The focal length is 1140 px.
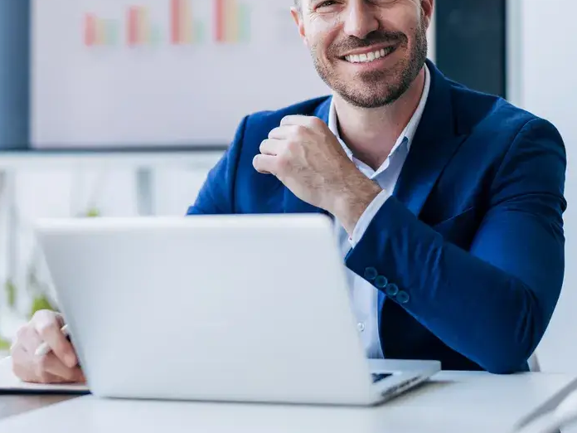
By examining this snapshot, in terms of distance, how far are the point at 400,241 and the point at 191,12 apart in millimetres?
1805

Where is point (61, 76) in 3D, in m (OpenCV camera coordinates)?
(-0.63, -0.39, 3.15)

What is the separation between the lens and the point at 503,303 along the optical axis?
4.61ft

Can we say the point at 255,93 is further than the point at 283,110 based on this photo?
Yes

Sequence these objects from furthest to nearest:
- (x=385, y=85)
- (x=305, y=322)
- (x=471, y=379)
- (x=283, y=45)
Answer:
1. (x=283, y=45)
2. (x=385, y=85)
3. (x=471, y=379)
4. (x=305, y=322)

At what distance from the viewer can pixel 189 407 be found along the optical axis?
1.17 meters

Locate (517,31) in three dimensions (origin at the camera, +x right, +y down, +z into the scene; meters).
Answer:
(0.58, -0.47, 2.91)

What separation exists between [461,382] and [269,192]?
61 cm

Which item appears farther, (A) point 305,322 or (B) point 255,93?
(B) point 255,93

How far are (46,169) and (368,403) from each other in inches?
89.1

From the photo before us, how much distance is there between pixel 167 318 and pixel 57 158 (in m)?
2.05

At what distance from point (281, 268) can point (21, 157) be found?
2.19 metres

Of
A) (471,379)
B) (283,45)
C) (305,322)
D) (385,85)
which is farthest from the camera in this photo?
(283,45)

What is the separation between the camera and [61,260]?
3.85ft

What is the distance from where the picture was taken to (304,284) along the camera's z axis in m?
1.08

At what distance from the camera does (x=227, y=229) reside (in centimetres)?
108

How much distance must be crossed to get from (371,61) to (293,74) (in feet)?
3.86

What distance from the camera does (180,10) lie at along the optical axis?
3.09 m

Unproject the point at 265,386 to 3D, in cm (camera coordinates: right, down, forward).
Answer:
(-2, 17, 117)

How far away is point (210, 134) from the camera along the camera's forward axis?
3.06 metres

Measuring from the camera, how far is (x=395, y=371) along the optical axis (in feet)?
4.40

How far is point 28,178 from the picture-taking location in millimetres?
3672

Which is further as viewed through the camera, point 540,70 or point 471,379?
point 540,70
